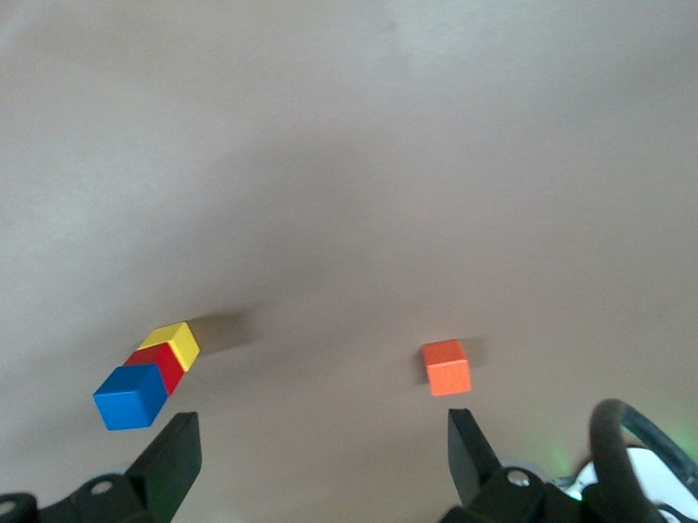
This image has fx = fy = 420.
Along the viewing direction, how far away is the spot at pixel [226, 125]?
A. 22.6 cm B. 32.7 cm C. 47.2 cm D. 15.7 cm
C.

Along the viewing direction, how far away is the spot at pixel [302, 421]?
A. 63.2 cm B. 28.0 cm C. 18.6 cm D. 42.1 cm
A.

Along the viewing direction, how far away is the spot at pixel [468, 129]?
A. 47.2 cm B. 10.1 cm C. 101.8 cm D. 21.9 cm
A.

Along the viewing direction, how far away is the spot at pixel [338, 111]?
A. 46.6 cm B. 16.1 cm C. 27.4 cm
A.

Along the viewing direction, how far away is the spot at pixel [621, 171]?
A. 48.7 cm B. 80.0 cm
A.

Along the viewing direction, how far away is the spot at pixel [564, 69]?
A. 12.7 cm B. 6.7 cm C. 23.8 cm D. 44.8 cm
D.

